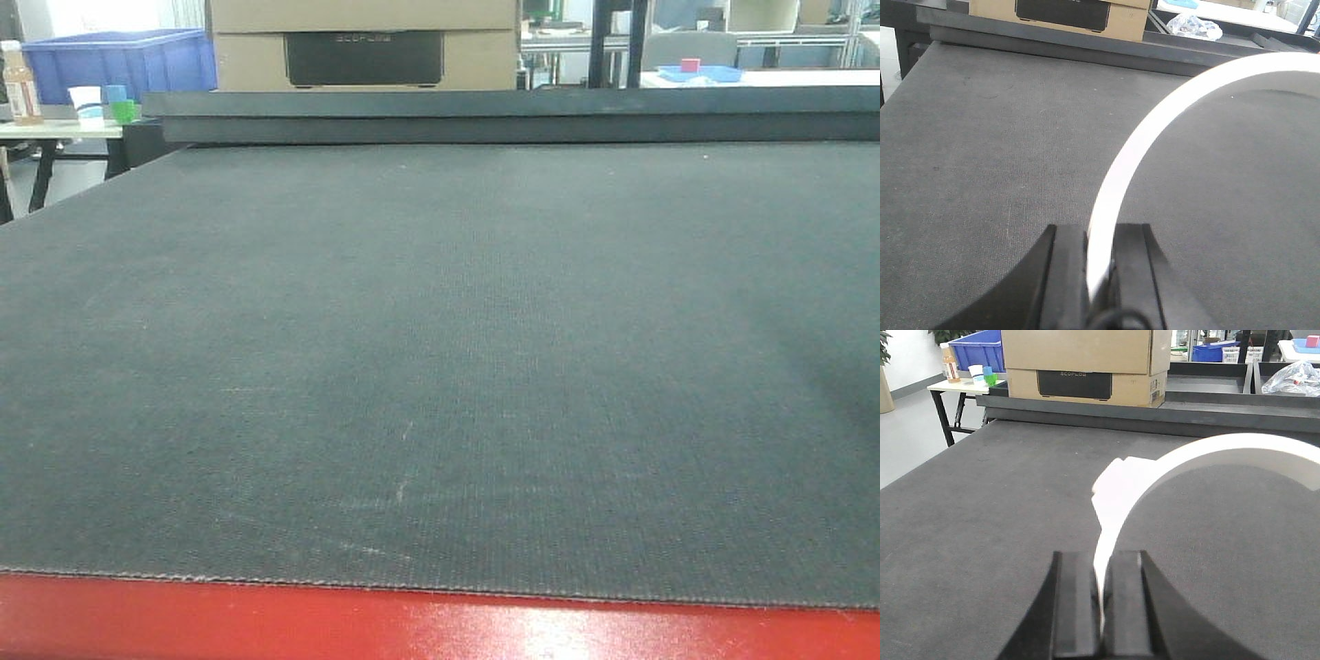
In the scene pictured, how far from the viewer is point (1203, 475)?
2.559 feet

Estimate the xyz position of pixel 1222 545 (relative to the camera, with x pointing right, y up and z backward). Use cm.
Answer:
(20.8, -10.5, -58.0)

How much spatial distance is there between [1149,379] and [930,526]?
2.196ft

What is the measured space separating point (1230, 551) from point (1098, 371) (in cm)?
64.3

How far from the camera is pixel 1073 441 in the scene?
0.975 metres

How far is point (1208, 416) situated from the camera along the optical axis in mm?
916

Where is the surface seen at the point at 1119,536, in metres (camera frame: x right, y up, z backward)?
(0.036, -0.094, -0.615)

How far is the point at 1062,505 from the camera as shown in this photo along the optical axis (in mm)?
706

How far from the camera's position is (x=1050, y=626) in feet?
0.260

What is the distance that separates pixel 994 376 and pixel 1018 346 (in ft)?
2.293

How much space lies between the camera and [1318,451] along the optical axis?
117 millimetres

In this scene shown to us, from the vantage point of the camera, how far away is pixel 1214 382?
1650 mm

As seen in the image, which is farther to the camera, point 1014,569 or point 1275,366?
point 1275,366

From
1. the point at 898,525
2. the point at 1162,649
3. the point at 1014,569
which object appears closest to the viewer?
the point at 1162,649

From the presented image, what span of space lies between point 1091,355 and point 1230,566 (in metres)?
0.692

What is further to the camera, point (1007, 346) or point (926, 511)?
point (1007, 346)

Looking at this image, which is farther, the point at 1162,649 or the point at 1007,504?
the point at 1007,504

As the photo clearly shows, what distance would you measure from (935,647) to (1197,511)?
49.0 centimetres

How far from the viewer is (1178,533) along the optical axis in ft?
2.008

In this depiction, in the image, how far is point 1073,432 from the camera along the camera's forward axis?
1033 mm

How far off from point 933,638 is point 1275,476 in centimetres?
71.5

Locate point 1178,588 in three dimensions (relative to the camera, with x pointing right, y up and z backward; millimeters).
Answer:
(116, -155, -506)

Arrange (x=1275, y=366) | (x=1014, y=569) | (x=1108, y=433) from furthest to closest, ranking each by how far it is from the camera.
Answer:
(x=1275, y=366) > (x=1108, y=433) > (x=1014, y=569)
